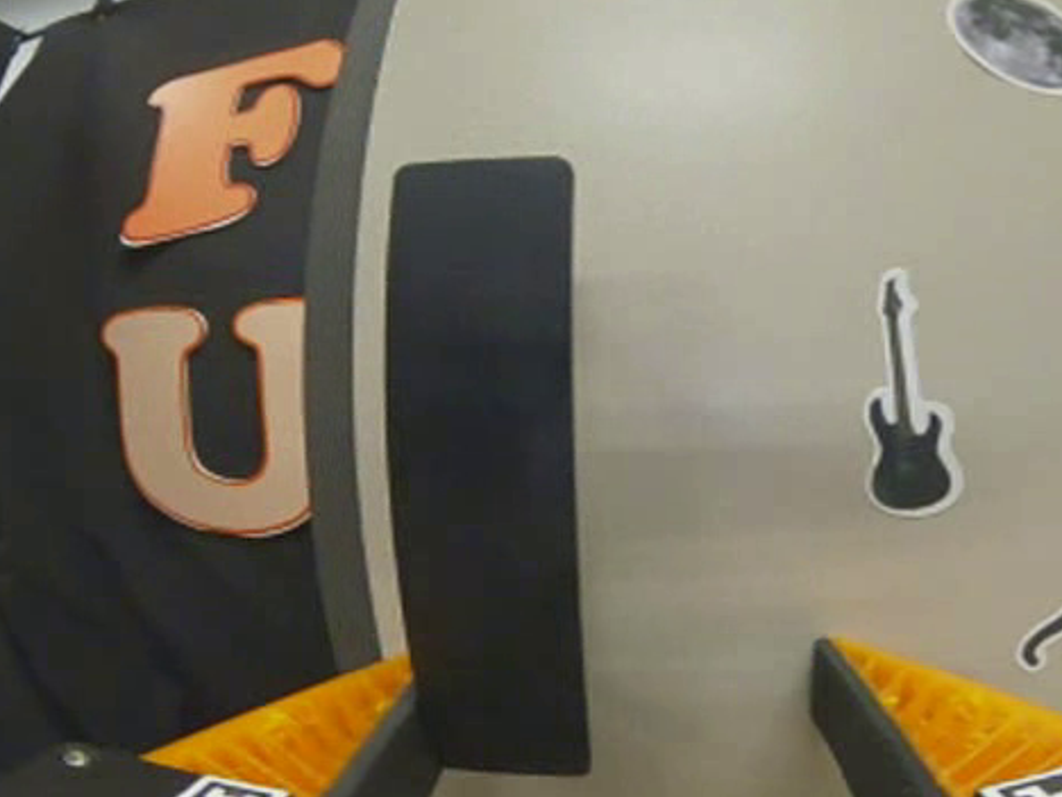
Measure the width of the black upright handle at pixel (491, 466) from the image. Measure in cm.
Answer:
3.3 centimeters.
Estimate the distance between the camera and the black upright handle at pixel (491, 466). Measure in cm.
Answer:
11.6 centimeters.
